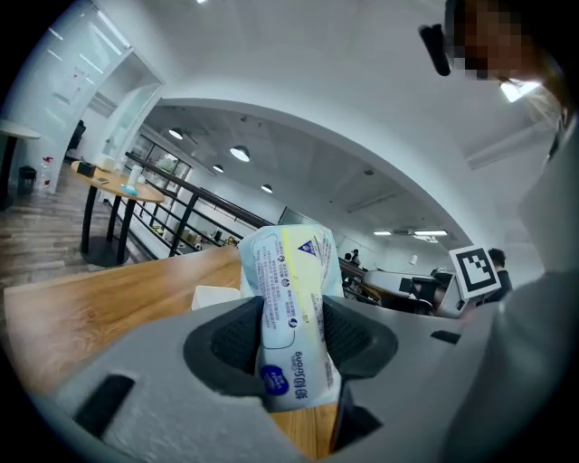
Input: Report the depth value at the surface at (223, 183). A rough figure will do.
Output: Roughly 612 cm from the viewpoint.
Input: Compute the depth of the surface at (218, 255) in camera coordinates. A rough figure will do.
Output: That's 64 cm.
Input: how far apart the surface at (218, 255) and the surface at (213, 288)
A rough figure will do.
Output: My estimate is 37 cm.
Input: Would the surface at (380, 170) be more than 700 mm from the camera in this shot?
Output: yes
